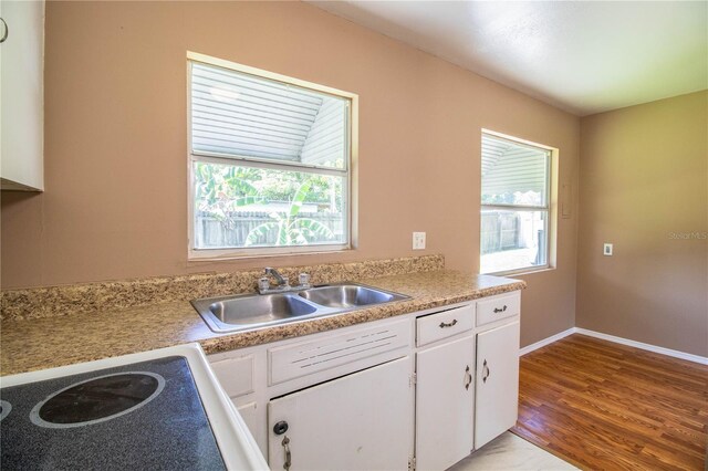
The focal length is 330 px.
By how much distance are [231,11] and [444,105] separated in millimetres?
1450

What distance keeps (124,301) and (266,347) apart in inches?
25.7

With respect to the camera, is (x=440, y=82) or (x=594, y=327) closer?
(x=440, y=82)

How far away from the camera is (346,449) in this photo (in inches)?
47.6

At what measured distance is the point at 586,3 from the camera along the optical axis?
1.69 metres

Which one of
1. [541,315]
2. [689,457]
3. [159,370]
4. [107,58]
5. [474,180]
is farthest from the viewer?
[541,315]

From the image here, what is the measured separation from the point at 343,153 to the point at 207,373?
4.84 feet

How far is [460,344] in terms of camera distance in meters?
1.56

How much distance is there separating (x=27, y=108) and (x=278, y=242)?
3.43 feet

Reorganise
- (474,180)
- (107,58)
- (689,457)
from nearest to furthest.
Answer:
(107,58) → (689,457) → (474,180)

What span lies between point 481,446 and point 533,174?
8.28 feet

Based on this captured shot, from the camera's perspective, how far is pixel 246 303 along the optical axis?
1454 mm

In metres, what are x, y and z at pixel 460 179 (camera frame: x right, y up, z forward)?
(0.79, 0.41, 2.43)

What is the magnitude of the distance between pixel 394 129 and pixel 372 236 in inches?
26.9

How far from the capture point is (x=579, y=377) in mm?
2596

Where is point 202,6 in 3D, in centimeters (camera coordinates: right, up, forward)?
(-65, 99, 142)

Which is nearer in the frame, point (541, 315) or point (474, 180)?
point (474, 180)

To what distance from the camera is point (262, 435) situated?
1.05m

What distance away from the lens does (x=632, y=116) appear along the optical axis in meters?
3.18

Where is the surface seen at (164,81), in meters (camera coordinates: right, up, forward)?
(-0.78, 0.64, 1.35)

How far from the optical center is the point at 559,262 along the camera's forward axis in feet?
11.0

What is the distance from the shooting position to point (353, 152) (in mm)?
1922

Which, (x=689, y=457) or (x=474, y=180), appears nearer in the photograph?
(x=689, y=457)
